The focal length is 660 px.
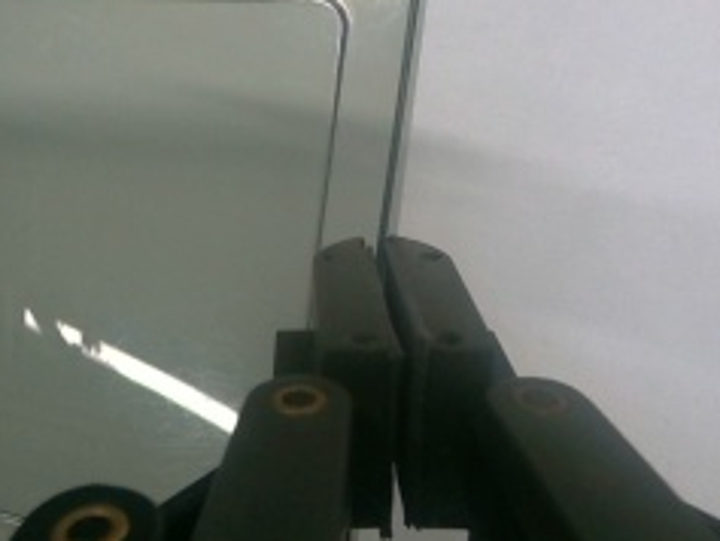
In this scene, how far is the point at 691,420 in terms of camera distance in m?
0.140

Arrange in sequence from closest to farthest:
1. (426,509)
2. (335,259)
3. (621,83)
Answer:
1. (426,509)
2. (335,259)
3. (621,83)

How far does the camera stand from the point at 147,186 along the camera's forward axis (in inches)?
6.27

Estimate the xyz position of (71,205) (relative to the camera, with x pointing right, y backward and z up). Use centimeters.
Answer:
(-7.3, -16.3, 1.7)

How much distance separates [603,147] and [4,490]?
0.165 metres

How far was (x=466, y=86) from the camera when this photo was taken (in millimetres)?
169

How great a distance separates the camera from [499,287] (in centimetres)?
15.4

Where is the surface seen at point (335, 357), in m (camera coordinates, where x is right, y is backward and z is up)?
(-0.003, -0.078, -0.010)

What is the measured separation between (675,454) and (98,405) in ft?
0.415

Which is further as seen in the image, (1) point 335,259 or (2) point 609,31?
(2) point 609,31

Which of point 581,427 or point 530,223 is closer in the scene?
point 581,427

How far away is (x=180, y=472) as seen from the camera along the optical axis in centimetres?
14.4

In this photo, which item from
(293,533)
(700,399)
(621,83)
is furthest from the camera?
(621,83)

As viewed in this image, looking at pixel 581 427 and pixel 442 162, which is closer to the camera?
pixel 581 427

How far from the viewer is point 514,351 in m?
0.150

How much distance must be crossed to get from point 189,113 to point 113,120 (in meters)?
0.021

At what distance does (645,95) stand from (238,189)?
9.8cm

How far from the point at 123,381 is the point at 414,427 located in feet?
0.313

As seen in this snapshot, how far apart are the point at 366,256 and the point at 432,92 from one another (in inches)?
2.99

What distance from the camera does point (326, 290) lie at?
9.3 centimetres

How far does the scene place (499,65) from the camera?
16.9 cm

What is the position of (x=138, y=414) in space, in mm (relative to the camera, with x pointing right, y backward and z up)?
(-51, -148, -33)

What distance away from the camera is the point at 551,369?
0.483 ft
